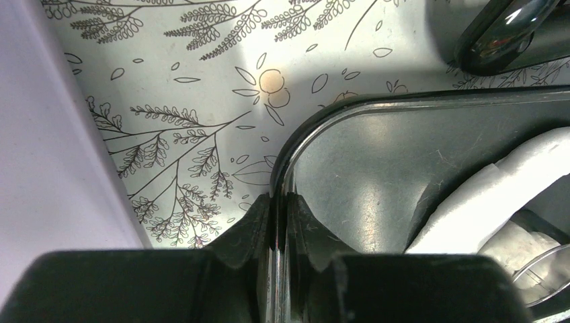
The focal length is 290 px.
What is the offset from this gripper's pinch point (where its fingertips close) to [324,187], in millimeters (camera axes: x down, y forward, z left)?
(-6, 7, -23)

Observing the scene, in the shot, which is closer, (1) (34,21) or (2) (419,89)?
(1) (34,21)

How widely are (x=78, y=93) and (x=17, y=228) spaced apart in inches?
2.65

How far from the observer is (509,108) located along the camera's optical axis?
6.38 inches

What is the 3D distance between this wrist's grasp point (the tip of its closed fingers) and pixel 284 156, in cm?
2.8

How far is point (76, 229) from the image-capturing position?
0.419ft

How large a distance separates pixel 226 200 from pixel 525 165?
0.18m

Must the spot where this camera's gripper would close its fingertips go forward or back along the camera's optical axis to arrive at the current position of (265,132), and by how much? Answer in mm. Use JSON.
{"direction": "back", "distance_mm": 19}

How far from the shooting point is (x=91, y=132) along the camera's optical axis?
10.9 centimetres

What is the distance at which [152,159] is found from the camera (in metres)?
0.12

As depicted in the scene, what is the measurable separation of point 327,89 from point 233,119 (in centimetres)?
4.3

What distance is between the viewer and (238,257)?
2.74 inches

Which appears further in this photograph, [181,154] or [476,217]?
[476,217]

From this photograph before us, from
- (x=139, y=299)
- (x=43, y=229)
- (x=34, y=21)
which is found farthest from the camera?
(x=43, y=229)

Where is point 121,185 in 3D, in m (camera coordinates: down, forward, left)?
(0.009, 0.125, 0.072)

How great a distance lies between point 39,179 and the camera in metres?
0.11

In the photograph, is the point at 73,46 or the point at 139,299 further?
the point at 73,46

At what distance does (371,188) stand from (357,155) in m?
0.03

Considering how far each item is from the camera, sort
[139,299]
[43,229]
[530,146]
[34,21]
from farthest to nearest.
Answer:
[530,146]
[43,229]
[34,21]
[139,299]

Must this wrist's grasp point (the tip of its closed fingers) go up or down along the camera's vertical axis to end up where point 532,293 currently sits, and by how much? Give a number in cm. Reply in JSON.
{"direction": "down", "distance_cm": 8.5}

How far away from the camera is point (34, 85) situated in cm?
9.6

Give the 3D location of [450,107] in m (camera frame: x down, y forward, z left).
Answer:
(-0.030, 0.150, -0.086)

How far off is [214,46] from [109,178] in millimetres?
70

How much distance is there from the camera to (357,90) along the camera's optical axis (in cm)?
13.2

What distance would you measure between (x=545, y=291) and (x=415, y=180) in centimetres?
16.9

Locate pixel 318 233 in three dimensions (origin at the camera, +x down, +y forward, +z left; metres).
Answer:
(0.021, 0.089, -0.010)

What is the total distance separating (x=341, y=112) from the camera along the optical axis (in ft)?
0.42
